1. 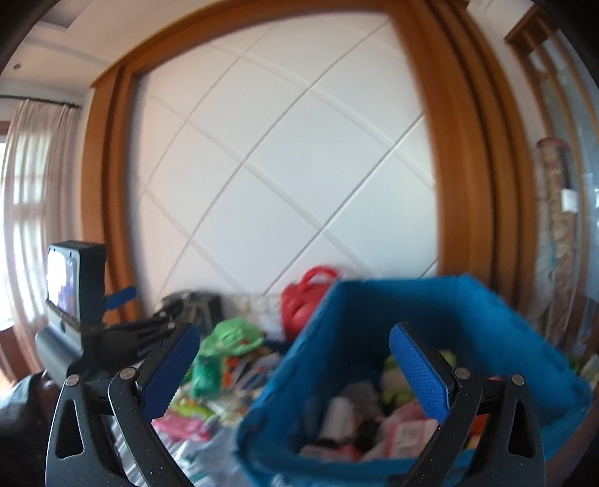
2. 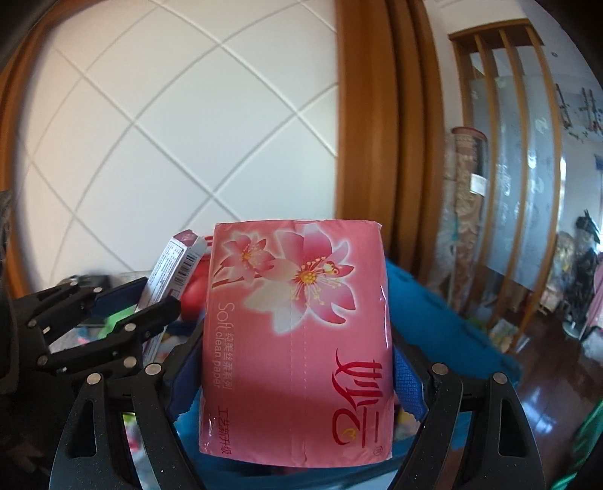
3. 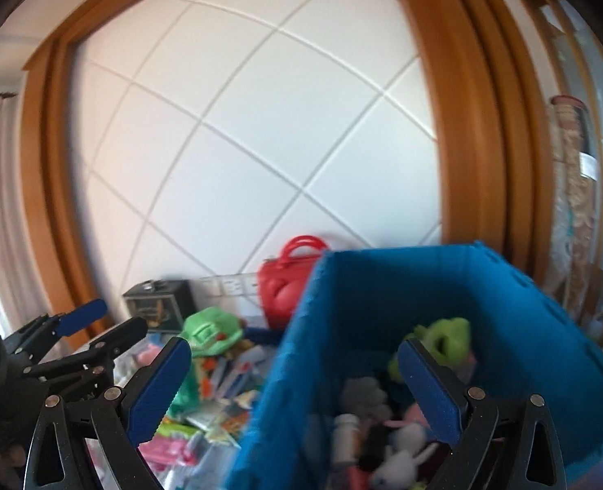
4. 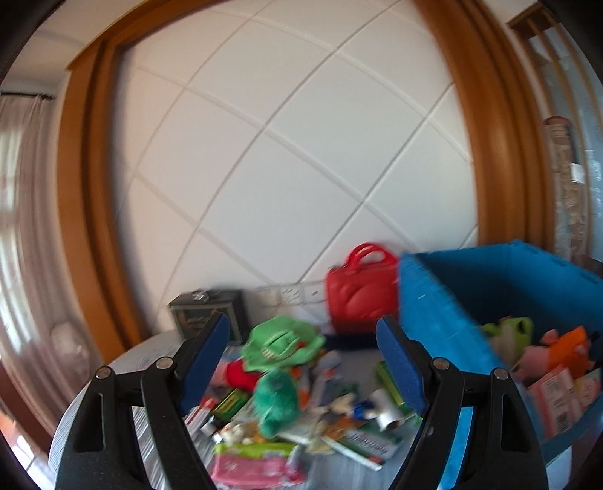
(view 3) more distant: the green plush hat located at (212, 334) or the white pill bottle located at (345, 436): the green plush hat
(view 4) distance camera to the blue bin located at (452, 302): 26.8 cm
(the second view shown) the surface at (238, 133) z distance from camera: 69.2 cm
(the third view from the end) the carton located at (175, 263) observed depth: 14.1 cm
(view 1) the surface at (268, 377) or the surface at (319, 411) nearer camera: the surface at (319, 411)
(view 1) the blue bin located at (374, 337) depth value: 64.0 cm
